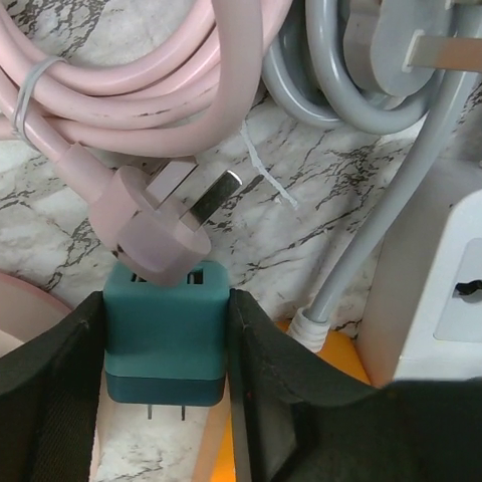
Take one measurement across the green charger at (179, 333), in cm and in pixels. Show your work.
Actual size ≈ 3.7 cm
Opposite edges: (107, 333), (224, 333)
Apparent size = 224 − 107 = 117 px
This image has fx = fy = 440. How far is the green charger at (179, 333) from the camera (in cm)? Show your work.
Depth = focal length × actual size ÷ apparent size = 440 × 3.7 ÷ 117 = 13.9 cm
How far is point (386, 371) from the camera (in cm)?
14.1
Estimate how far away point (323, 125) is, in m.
0.12
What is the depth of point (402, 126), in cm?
11.2
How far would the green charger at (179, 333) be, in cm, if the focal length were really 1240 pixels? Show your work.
Depth = focal length × actual size ÷ apparent size = 1240 × 3.7 ÷ 117 = 39.2 cm
